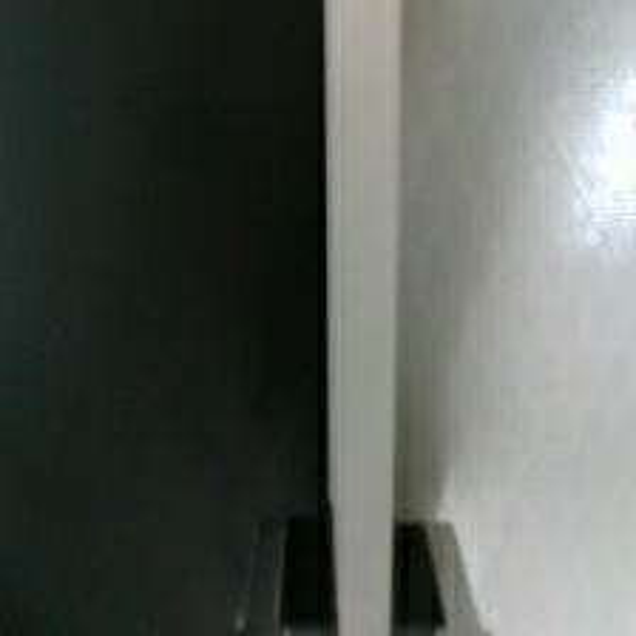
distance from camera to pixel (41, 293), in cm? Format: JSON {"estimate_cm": 10.9}
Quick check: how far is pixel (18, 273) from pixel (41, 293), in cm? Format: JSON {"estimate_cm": 0.6}
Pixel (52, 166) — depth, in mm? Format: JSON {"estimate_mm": 104}
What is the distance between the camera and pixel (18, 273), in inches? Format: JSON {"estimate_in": 4.3}
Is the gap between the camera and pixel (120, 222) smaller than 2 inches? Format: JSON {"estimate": false}
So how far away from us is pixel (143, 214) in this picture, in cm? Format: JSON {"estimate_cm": 10.6}
